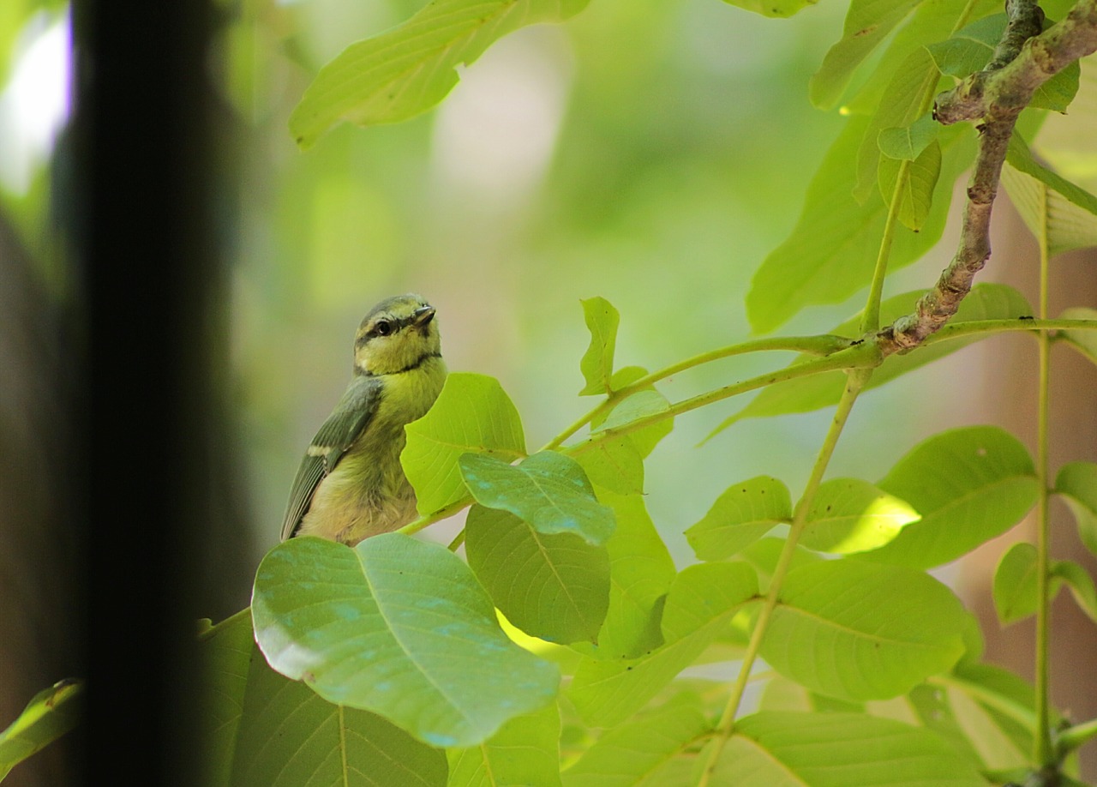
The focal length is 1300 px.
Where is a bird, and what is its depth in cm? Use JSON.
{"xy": [370, 429], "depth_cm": 41.9}
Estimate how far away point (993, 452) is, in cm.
31.5
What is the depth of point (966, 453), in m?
0.314
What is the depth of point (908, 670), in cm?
28.6
